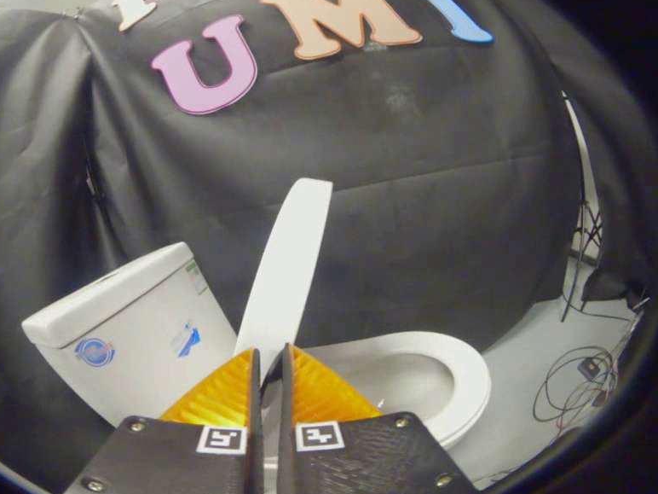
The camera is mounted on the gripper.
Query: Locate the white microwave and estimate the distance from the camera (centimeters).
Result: I'd need a view that shows the white microwave, and this one doesn't.
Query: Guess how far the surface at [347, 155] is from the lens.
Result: 64.5 centimetres
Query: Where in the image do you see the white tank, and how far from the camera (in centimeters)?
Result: [127, 327], 27.1 centimetres
